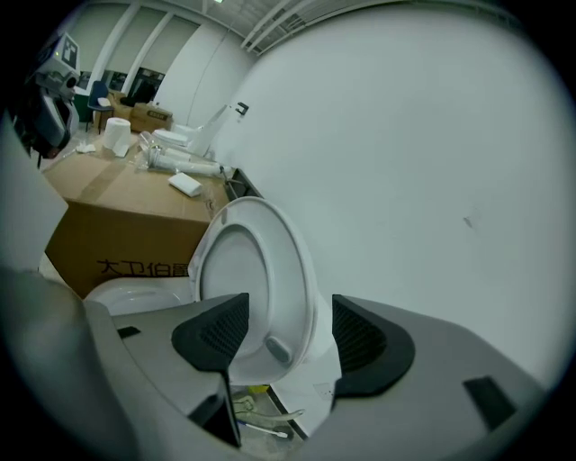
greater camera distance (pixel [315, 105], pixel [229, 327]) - pixel [315, 105]
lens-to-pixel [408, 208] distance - 250 mm
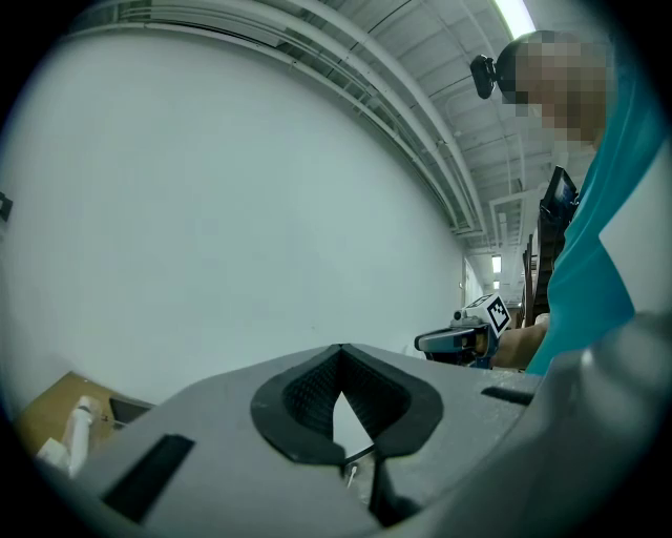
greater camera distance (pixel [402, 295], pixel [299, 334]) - pixel [402, 295]
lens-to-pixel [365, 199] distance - 952 mm
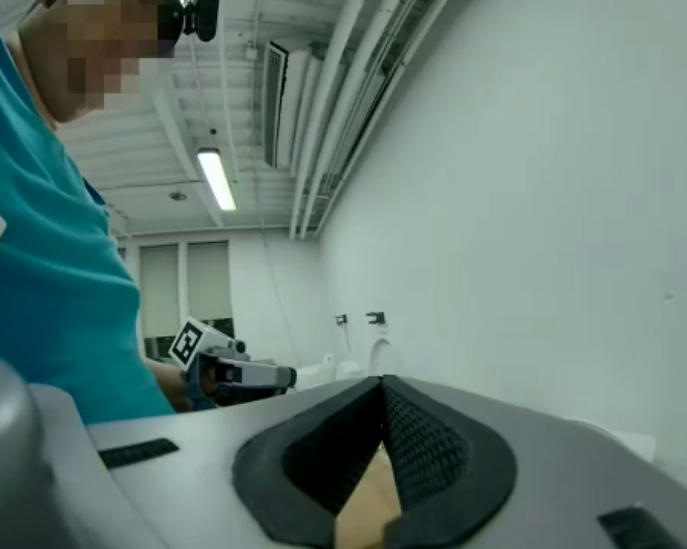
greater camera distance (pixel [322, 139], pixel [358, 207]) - pixel [358, 207]
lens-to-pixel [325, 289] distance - 3844 mm
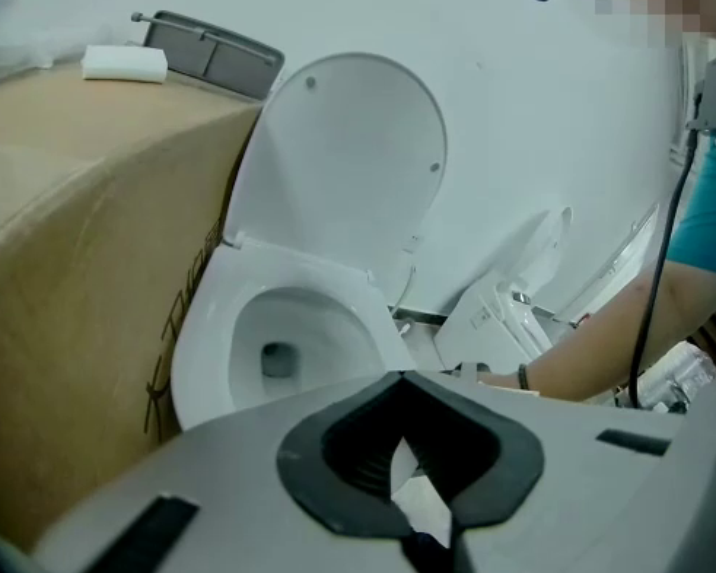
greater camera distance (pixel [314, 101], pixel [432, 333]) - pixel [432, 333]
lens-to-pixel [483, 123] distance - 513 mm
